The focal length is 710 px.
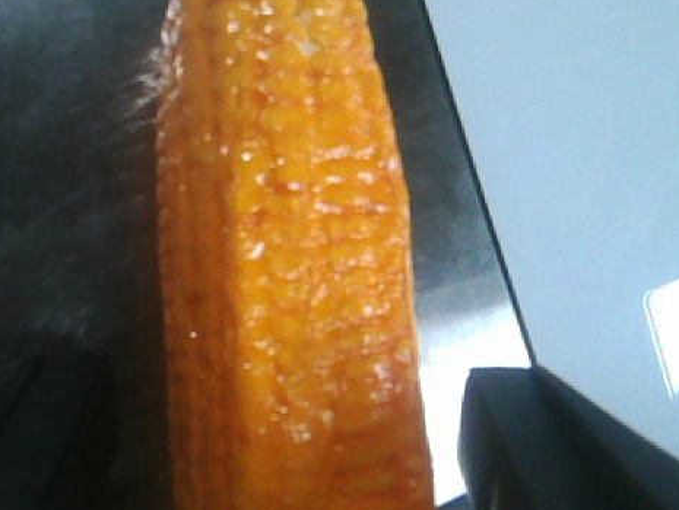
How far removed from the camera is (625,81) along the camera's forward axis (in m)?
0.233

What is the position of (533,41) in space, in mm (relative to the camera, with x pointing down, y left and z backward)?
(-64, -59, -220)

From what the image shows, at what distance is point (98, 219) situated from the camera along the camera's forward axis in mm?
129

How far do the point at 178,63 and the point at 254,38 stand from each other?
0.013m

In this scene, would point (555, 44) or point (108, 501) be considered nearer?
point (108, 501)

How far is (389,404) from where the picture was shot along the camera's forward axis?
10.7cm

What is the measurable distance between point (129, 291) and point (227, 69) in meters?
0.047

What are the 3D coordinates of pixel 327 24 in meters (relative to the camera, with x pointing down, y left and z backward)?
(-0.036, 0.002, -0.112)

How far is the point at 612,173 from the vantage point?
228mm

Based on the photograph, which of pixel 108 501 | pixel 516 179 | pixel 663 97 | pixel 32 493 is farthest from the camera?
pixel 663 97

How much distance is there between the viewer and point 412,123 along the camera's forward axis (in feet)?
0.516

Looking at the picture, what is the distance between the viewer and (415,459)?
0.348 ft

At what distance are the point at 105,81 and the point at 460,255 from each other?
3.24 inches

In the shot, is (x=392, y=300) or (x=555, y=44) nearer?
(x=392, y=300)

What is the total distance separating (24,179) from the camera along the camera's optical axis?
125 millimetres

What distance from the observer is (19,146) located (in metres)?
0.125

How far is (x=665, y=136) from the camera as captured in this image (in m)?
0.237

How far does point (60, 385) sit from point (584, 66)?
18.9 cm

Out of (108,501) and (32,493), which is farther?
(108,501)

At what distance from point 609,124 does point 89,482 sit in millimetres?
191

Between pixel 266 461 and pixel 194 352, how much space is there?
19mm

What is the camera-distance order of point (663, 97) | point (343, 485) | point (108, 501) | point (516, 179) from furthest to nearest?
1. point (663, 97)
2. point (516, 179)
3. point (108, 501)
4. point (343, 485)

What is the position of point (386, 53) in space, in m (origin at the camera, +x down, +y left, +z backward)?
(-0.044, -0.010, -0.156)
